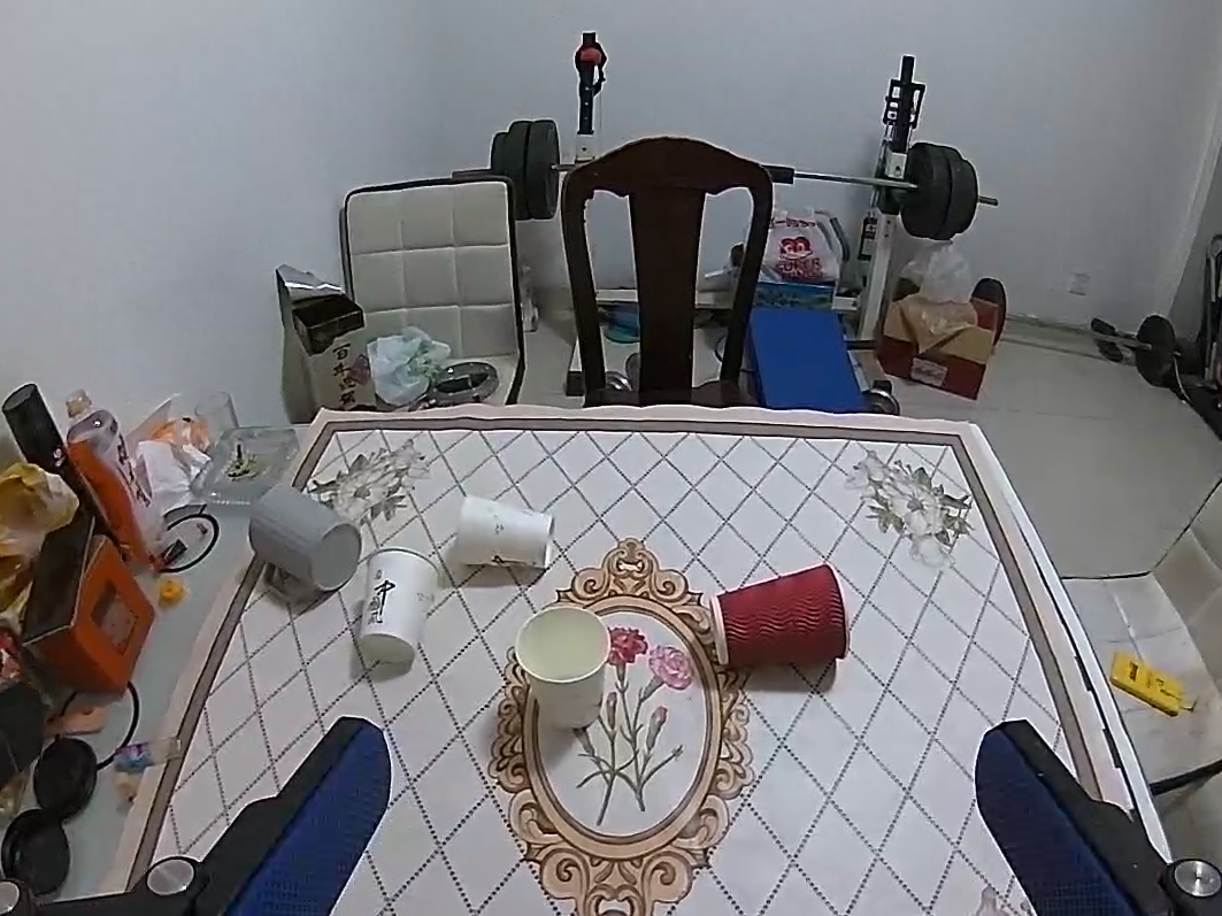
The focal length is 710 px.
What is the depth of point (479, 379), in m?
1.491
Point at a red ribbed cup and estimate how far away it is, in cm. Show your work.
Position in the image: (791, 621)
Edges: (716, 637), (844, 609)
Apparent span = sqrt((844 - 716)^2 + (637 - 609)^2) = 131 px
Actual span: about 11.1 cm
Depth = focal length * actual span / apparent span = 710 * 11.1 / 131 = 60.2 cm
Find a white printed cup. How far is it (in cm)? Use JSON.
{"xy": [401, 594], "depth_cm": 60.5}
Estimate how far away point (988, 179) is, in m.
2.274
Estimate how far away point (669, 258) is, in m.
1.378
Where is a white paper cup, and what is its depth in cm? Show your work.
Position in the image: (561, 646)
Edges: (516, 658), (604, 671)
Apparent span = sqrt((604 - 516)^2 + (671 - 658)^2) = 89 px
Actual span: about 6.9 cm
Depth = focal length * actual span / apparent span = 710 * 6.9 / 89 = 55.0 cm
